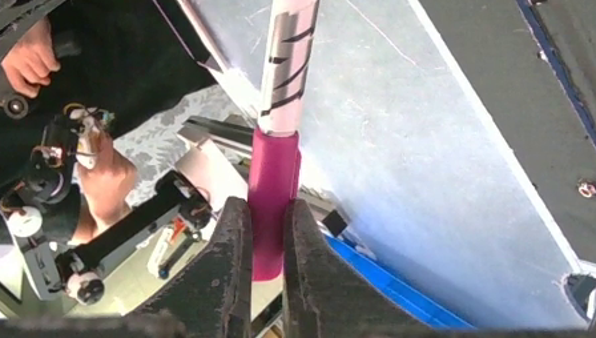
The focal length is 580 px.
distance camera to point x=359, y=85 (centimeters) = 41
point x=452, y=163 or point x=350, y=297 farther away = point x=452, y=163
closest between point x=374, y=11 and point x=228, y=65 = point x=374, y=11
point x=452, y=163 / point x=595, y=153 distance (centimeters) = 13
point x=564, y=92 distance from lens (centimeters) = 25
